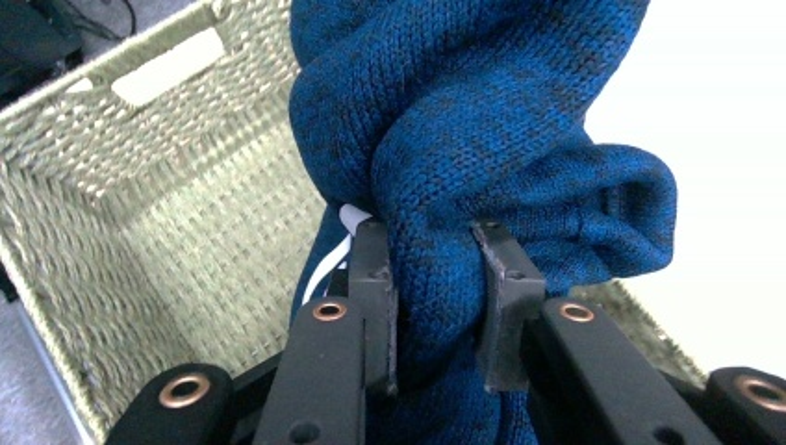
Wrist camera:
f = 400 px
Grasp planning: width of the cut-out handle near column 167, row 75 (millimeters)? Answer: 24 mm
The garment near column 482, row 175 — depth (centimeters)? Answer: 8.4 cm
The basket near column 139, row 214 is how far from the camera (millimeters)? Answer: 346 mm
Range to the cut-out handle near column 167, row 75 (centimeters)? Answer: 29.2 cm
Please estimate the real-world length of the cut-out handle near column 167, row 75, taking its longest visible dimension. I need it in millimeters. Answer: 81 mm
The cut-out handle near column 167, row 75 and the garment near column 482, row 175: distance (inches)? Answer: 11.6 in
